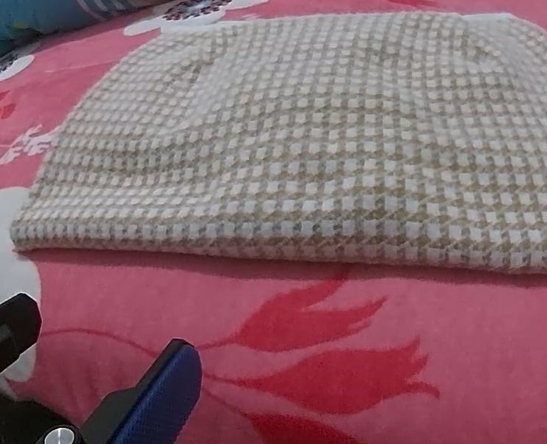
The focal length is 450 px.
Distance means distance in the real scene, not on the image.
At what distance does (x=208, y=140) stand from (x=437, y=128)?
0.510 ft

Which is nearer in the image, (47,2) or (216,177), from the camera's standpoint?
(216,177)

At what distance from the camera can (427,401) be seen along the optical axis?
0.196m

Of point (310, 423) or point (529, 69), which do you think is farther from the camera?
point (529, 69)

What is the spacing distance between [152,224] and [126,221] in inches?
0.88

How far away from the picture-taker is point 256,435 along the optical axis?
216 millimetres

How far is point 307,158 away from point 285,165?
1.4 cm

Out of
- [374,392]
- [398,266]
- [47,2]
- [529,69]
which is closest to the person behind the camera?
[374,392]

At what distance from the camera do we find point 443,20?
36.0 centimetres

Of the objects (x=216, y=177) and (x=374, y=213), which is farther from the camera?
(x=216, y=177)

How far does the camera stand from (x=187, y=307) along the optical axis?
10.34 inches

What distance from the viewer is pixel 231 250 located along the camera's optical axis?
0.877ft

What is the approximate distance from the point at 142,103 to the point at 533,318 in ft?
1.098

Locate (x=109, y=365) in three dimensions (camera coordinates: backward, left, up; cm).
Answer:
(-26.0, 10.6, -8.7)

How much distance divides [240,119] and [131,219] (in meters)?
0.101

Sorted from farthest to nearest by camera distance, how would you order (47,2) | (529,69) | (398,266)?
(47,2) > (529,69) > (398,266)

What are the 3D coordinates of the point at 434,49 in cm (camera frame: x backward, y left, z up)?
(-33.8, -12.8, 14.5)

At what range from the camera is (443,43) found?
0.342 meters

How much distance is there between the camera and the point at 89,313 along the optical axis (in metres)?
0.278

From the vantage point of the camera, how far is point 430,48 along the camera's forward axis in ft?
1.111

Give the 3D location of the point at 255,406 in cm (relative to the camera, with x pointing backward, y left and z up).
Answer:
(-22.0, 1.3, -9.4)

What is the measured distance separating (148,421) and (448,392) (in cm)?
16.0

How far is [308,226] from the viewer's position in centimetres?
25.1
